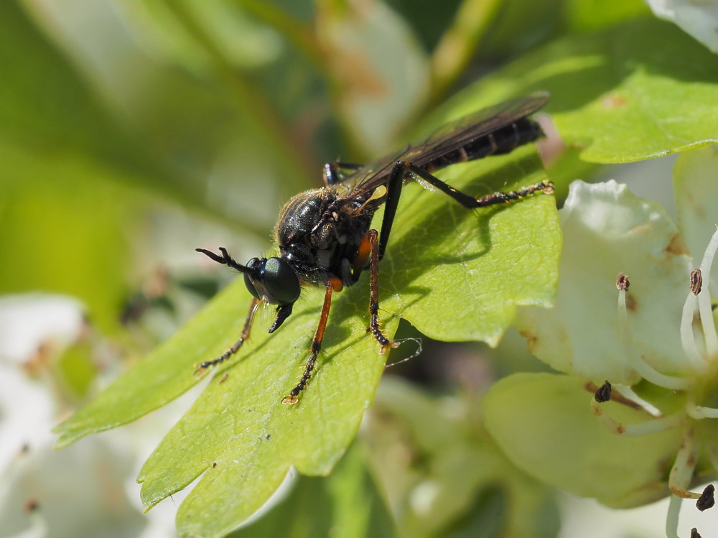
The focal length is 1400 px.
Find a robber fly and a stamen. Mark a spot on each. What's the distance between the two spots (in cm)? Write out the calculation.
Robber fly: at (349, 210), depth ≈ 4.6 cm
Stamen: at (632, 353), depth ≈ 4.0 cm
Difference in the image plane ≈ 0.9 cm
Depth difference = 4.6 − 4.0 = 0.6 cm
Distance = √(difference in the image plane² + depth difference²) = √(0.9² + 0.6²) = 1.1 cm
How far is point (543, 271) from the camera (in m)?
0.037
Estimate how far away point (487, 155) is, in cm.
4.6
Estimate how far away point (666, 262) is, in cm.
4.0
